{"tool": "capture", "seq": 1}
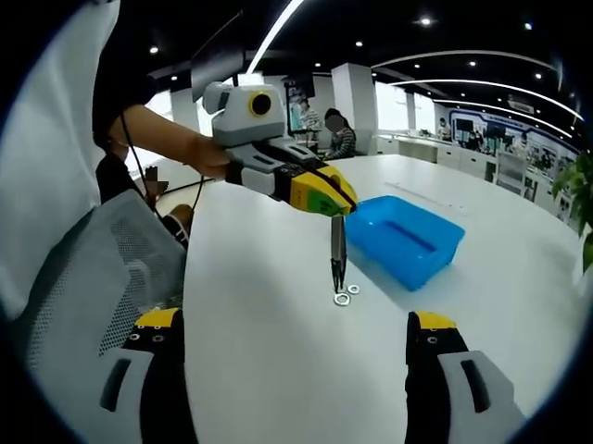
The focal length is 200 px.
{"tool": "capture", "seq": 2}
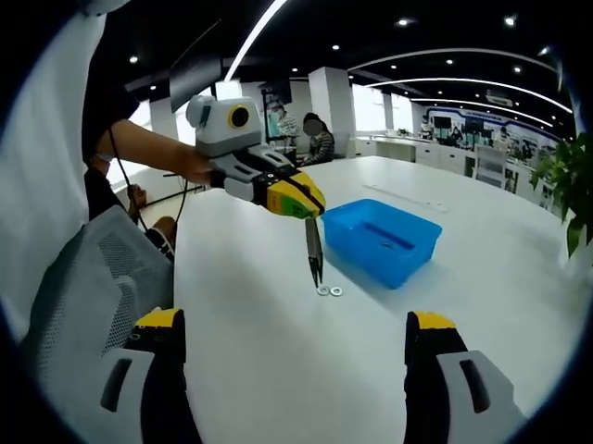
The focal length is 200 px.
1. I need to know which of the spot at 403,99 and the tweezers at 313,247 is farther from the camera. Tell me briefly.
The spot at 403,99, by depth.
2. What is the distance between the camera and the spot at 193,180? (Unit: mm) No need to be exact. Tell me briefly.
Around 243 mm.
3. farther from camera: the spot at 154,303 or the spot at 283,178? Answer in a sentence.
The spot at 154,303 is the more distant one.
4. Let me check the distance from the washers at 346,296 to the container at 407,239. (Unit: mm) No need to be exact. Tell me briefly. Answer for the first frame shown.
Around 162 mm, point to point.
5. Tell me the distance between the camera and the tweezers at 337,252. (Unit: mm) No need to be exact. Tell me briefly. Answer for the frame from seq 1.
166 mm, roughly.
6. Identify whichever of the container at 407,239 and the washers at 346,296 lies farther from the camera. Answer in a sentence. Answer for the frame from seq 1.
The more distant is the container.
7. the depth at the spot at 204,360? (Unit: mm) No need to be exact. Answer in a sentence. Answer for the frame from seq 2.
Its depth is about 151 mm.
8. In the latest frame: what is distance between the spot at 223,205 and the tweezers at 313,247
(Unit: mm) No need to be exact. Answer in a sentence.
They're about 472 mm apart.
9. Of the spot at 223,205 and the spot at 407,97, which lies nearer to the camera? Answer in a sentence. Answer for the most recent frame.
The spot at 223,205 is in front.
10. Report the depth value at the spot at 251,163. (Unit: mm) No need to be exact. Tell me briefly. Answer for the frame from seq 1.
Somewhere near 162 mm.
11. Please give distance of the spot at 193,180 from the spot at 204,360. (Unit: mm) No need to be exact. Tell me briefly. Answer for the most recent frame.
approx 229 mm
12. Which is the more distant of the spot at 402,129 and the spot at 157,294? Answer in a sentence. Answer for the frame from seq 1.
The spot at 402,129 is deeper.
